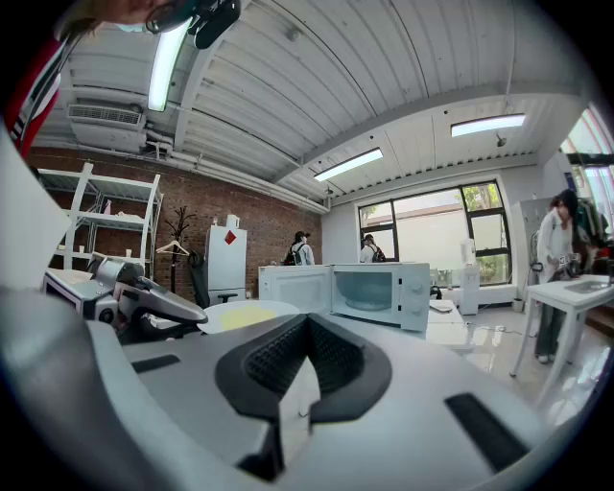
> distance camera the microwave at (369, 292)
29.9 in.
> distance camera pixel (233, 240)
67.8 in.
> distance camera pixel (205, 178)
77.6 in.
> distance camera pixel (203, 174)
72.5 in.
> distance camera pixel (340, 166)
74.5 in.
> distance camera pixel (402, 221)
109.8 in.
